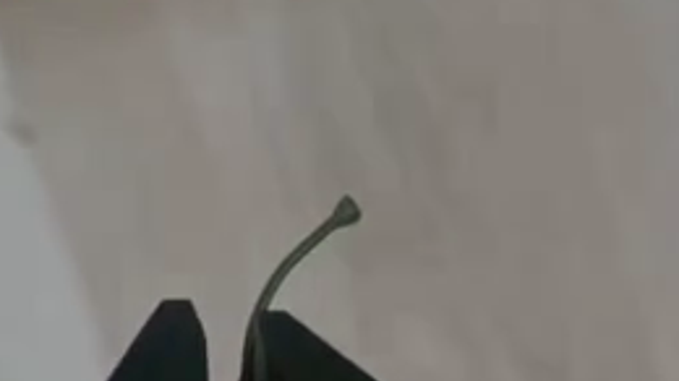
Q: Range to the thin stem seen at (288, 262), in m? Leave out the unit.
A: 0.221
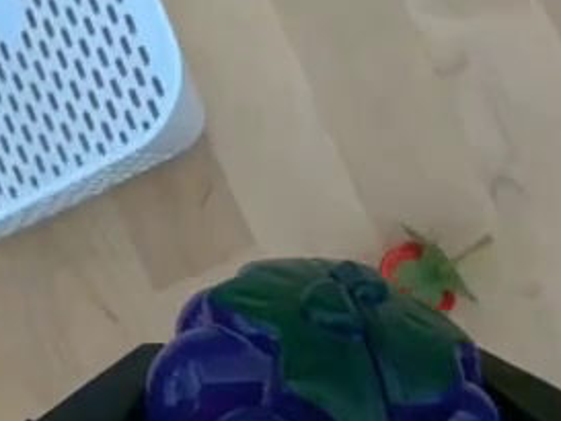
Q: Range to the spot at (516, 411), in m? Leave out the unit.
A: 0.080
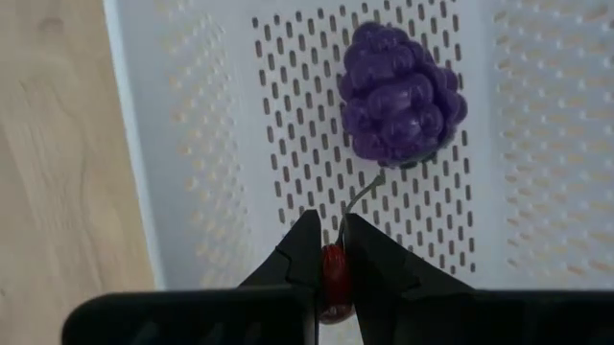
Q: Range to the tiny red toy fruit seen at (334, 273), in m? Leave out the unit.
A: 0.085
